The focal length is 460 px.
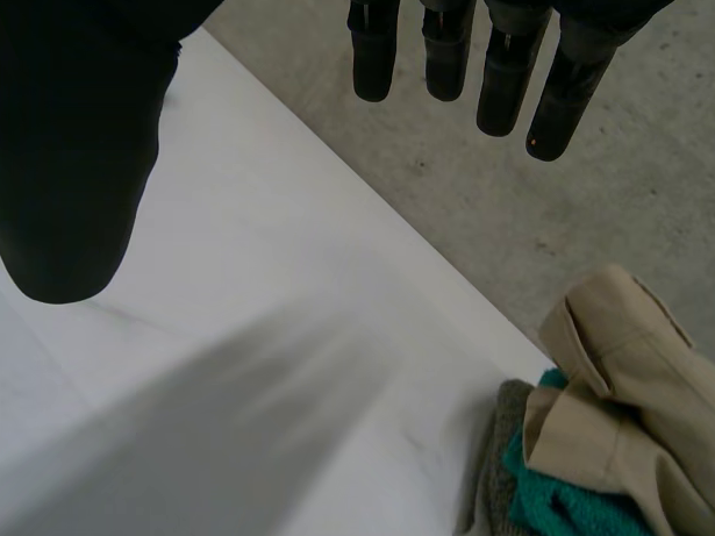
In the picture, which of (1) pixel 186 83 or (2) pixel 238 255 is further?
(1) pixel 186 83

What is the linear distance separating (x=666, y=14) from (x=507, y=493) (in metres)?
0.559

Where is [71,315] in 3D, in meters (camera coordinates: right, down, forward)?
(-0.141, 0.023, 0.223)

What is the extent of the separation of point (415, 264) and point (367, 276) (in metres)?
0.132

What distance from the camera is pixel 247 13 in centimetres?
72.6

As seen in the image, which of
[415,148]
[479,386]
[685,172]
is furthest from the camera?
[415,148]

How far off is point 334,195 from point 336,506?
39.2 cm

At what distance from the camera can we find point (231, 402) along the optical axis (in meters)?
0.247

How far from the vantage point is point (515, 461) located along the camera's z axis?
286 millimetres

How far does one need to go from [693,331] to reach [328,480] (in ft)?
1.809

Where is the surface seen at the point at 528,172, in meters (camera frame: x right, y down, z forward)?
(0.230, -0.129, 0.615)

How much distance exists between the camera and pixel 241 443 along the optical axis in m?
0.233

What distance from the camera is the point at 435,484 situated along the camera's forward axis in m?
0.303

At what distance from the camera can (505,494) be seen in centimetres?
28.7

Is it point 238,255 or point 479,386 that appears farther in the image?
point 479,386

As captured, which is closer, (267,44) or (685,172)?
(685,172)

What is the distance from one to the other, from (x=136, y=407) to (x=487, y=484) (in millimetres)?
232

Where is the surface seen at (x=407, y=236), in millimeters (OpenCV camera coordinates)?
(70, -44, 645)

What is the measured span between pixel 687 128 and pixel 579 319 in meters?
0.447

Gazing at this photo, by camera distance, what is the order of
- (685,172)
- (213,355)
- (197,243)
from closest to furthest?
(213,355), (197,243), (685,172)

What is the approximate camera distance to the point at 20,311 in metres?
0.209

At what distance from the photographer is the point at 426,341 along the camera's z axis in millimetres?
442

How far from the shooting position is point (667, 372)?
211 millimetres
